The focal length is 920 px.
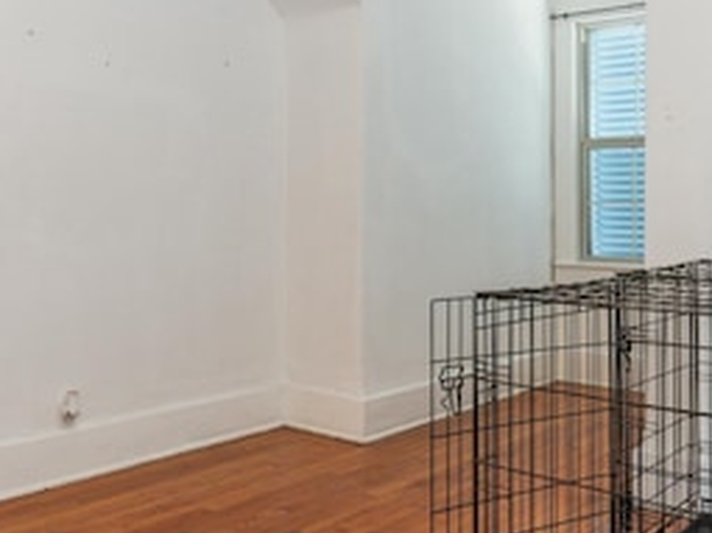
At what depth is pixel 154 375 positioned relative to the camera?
12.6ft

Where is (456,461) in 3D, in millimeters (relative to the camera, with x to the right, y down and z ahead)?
(398, 832, 4115)

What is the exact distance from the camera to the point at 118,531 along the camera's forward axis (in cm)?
296

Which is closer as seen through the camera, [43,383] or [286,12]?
[43,383]

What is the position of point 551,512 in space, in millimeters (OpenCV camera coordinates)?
(639, 844, 3390)

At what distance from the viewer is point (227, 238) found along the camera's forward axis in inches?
165

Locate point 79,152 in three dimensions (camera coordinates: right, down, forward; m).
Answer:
(-1.08, -0.45, 3.47)

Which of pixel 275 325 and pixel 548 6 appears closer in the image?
pixel 275 325

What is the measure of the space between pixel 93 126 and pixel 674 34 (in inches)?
85.4

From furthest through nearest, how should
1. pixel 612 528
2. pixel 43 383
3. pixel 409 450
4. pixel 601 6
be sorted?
pixel 601 6
pixel 409 450
pixel 43 383
pixel 612 528

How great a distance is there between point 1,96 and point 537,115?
355 cm

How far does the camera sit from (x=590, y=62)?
6038 millimetres

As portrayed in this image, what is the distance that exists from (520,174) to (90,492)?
3.30m

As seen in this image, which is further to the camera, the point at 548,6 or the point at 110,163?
the point at 548,6

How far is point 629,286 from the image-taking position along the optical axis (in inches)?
110

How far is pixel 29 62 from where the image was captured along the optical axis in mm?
3254

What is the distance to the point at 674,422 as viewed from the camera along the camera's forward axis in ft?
11.2

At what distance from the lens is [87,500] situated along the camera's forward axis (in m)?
3.23

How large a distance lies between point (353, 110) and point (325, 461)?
159cm

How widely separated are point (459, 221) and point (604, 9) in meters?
1.73

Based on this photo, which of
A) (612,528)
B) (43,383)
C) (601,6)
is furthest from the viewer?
(601,6)

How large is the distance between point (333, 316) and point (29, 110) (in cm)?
176

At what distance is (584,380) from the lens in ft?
18.6
